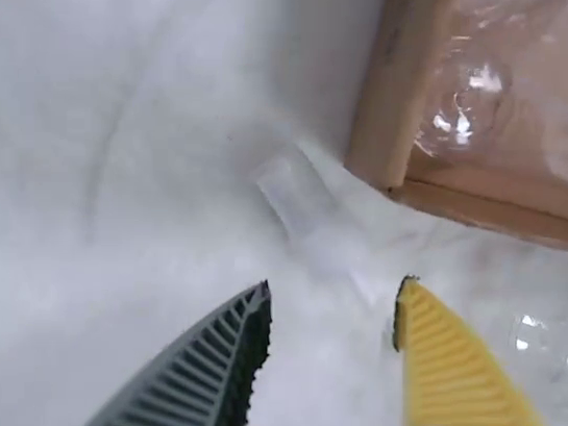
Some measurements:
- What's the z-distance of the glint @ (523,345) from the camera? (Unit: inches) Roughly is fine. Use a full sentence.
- From where the picture was taken, the glint @ (523,345) is about 7 in away.
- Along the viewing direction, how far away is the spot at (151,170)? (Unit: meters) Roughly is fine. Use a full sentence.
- Along the camera's viewing axis, the spot at (151,170) is 0.16 m out.
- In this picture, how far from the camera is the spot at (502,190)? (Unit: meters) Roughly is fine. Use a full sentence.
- Looking through the camera, the spot at (502,190) is about 0.16 m away.
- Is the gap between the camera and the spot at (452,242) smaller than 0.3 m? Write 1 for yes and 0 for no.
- 1
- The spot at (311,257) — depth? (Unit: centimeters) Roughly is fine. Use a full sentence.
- From the lens, the spot at (311,257) is about 17 cm away.
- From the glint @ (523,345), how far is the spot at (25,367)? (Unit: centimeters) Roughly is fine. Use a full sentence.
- The distance from the glint @ (523,345) to the spot at (25,367) is 18 cm.
